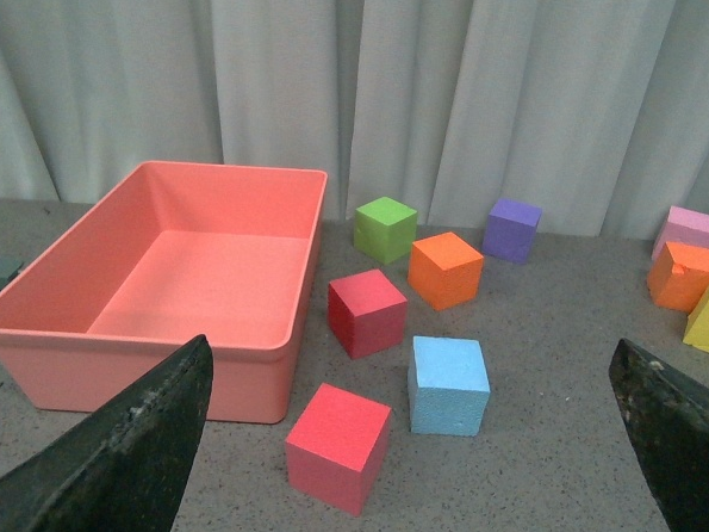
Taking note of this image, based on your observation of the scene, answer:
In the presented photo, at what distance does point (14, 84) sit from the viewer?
669 mm

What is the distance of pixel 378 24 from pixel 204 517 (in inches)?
21.61

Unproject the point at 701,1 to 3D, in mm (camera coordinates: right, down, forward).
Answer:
(416, -316, 558)

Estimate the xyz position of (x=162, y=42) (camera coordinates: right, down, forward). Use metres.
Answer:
(-0.249, -0.290, 0.617)

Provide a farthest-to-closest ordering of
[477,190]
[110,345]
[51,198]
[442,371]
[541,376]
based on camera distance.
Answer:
[51,198] → [477,190] → [541,376] → [442,371] → [110,345]

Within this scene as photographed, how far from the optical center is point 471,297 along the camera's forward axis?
0.576m

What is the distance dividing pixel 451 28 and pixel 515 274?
1.081ft

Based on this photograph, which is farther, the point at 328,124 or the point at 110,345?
the point at 328,124

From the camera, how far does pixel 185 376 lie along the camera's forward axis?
8.6 cm

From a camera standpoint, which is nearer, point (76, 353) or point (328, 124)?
point (76, 353)

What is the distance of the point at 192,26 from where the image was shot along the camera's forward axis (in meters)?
0.621

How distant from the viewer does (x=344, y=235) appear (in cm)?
70.3

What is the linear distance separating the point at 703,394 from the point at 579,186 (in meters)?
0.665

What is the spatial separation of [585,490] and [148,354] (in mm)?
359

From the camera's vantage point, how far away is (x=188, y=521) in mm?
343

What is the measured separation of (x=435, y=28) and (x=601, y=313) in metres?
0.411

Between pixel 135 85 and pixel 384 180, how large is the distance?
0.360 meters

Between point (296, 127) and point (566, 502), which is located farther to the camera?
point (296, 127)

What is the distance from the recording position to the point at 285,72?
2.057ft

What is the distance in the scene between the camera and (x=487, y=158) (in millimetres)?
661

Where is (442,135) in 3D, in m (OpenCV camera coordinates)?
(0.126, -0.186, 0.675)

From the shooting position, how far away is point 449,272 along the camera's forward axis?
1.734 ft

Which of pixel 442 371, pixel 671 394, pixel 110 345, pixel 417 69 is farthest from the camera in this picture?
pixel 417 69
